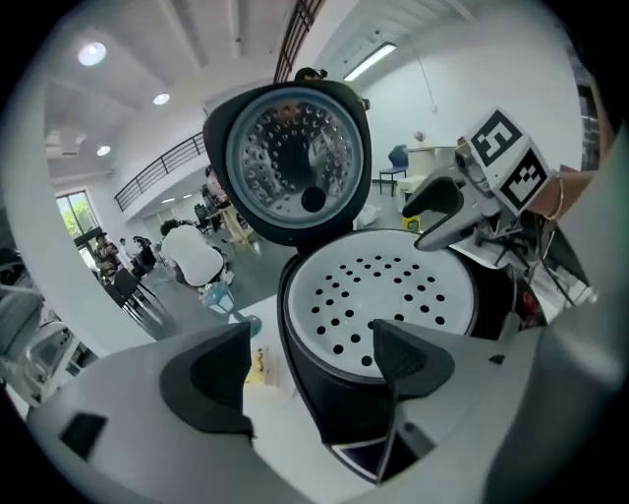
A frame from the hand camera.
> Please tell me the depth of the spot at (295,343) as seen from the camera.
The spot at (295,343) sits about 14.6 cm away.
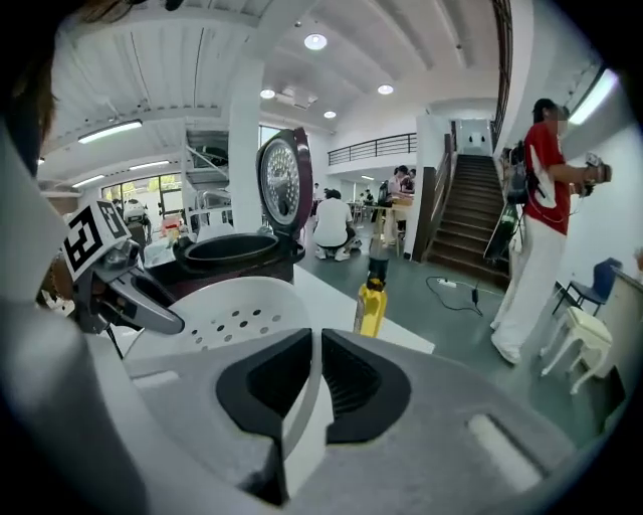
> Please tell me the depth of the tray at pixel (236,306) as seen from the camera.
The tray at pixel (236,306) sits about 17.3 cm away.
